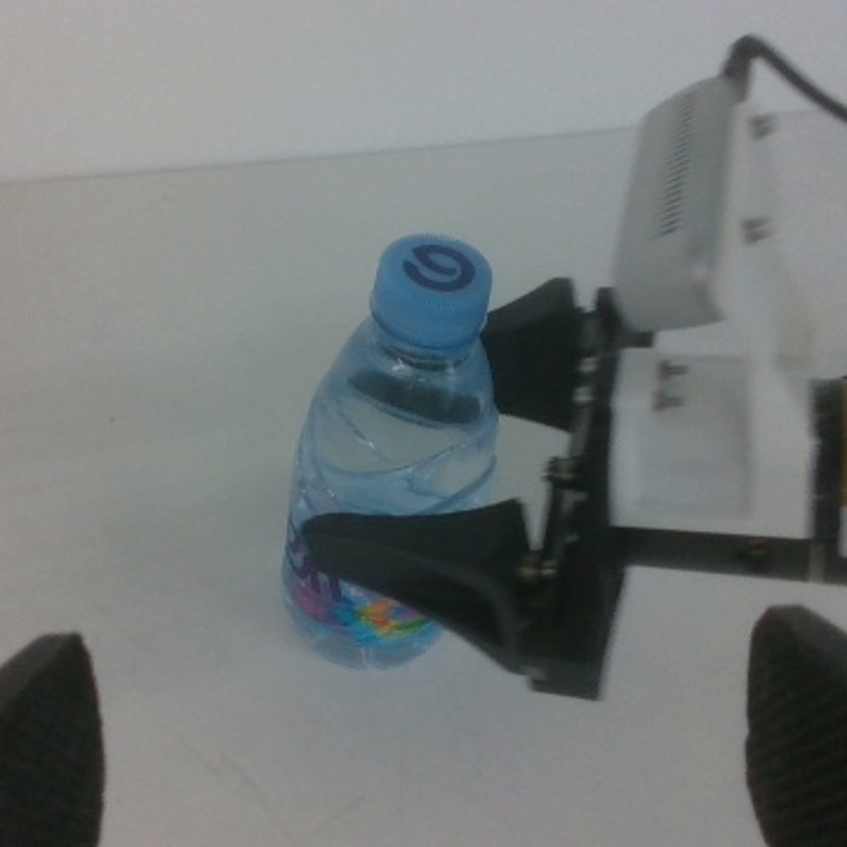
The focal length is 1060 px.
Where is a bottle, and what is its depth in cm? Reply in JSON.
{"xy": [403, 419], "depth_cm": 29.8}
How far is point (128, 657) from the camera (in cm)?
38.0
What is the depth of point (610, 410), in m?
0.27
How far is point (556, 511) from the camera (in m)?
0.27
